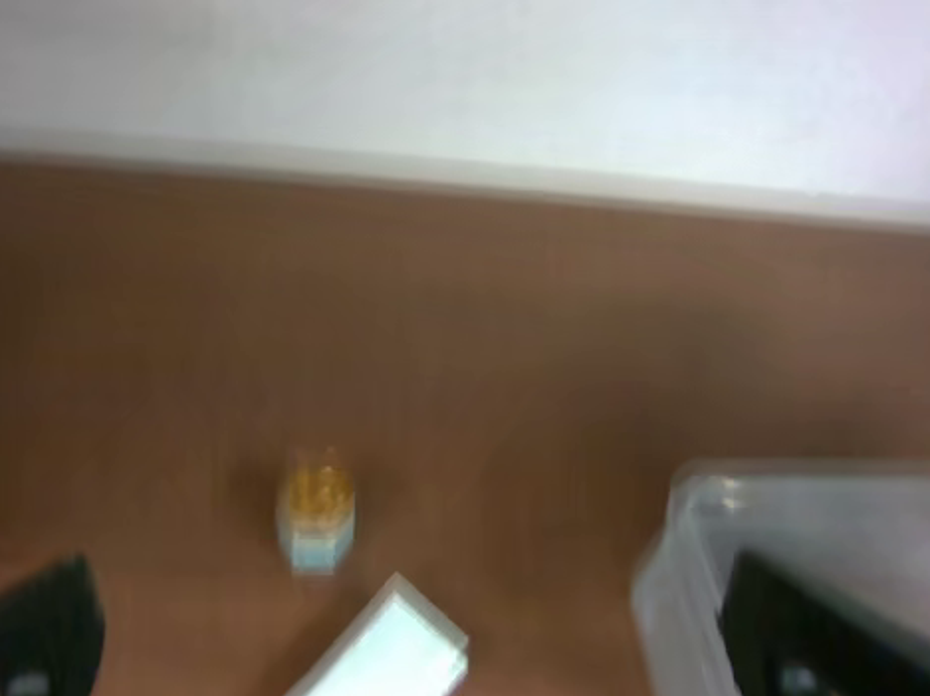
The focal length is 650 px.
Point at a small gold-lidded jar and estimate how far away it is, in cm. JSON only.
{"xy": [318, 494], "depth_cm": 34.7}
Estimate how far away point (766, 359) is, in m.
0.536
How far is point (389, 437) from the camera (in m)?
0.442
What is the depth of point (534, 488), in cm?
42.6
